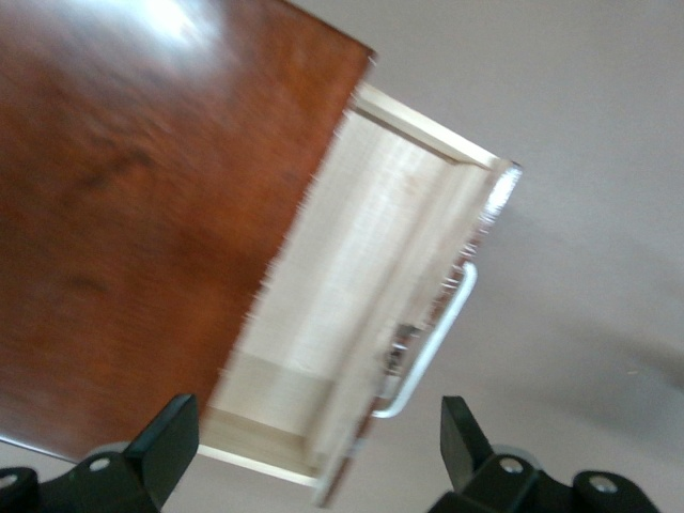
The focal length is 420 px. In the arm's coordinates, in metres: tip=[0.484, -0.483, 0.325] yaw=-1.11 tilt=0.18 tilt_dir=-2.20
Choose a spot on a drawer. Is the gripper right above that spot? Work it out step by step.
Drawer: pixel (354, 290)
Going straight down, the gripper lands at: (313, 272)
Error right in the picture ~ 0.036 m
Error up in the picture ~ -0.019 m
Picture right, in the arm's axes = (cos(yaw), sin(yaw)) = (cos(-1.11), sin(-1.11)) = (0.445, -0.896)
Picture up, in the arm's axes = (-sin(yaw), cos(yaw)) = (0.896, 0.445)
Move = error right * picture right + error up * picture up = 0.036 * (0.445, -0.896) + (-0.019) * (0.896, 0.445) = (-0.001, -0.041) m
New position = tip + move = (0.484, -0.483) + (-0.001, -0.041) = (0.483, -0.524) m
Distance to move = sqrt((-0.001)**2 + (-0.041)**2) = 0.041 m
Lined up (within 0.02 m)? 0.041 >= 0.02, so no
